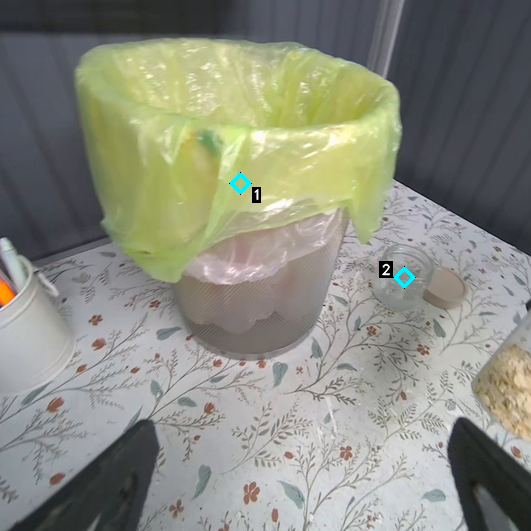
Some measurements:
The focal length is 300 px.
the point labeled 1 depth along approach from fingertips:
125 mm
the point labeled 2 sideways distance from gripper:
148 mm right
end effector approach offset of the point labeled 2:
315 mm
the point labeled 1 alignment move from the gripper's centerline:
38 mm left, then 46 mm up
